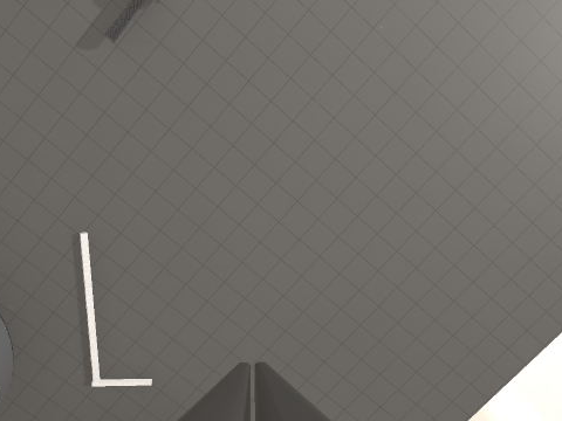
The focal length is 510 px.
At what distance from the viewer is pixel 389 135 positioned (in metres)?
0.208

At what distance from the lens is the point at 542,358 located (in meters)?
1.227

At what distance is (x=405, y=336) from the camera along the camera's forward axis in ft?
0.747

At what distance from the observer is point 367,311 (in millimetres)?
224

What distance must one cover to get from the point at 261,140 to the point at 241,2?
52mm

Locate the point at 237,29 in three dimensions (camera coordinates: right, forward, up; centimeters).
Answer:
(-1.7, 19.5, 6.9)

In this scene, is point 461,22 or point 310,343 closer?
point 461,22

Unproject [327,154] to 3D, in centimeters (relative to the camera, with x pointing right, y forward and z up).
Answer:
(1.9, 20.8, 2.2)

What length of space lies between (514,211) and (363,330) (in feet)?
0.265

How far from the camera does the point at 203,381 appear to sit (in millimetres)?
227

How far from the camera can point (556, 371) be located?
1.236 meters

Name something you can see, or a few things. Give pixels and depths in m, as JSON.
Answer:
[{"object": "hex key", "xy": [93, 325], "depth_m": 0.216}, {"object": "bolt", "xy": [124, 19], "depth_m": 0.185}]

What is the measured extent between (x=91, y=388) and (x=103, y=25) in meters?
0.154

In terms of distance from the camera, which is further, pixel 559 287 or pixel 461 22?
pixel 559 287

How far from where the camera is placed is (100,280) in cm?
21.4

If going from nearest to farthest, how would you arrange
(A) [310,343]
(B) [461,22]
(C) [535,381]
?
(B) [461,22] < (A) [310,343] < (C) [535,381]

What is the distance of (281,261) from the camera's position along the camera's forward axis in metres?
0.217

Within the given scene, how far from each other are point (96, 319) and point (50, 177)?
6.3 cm
